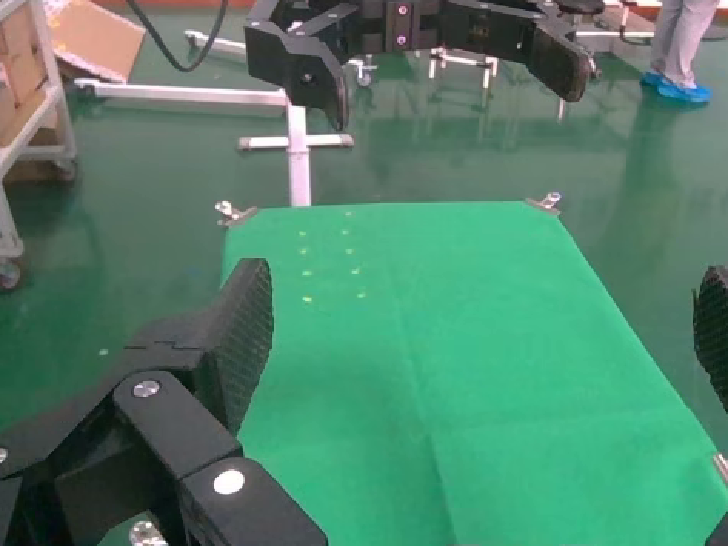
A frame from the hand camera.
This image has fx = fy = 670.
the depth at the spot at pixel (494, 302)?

968 mm

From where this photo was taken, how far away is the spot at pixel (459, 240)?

1107 mm

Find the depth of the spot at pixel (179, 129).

3202 mm

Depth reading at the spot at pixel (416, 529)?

677 mm

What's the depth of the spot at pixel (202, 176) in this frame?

2810 mm

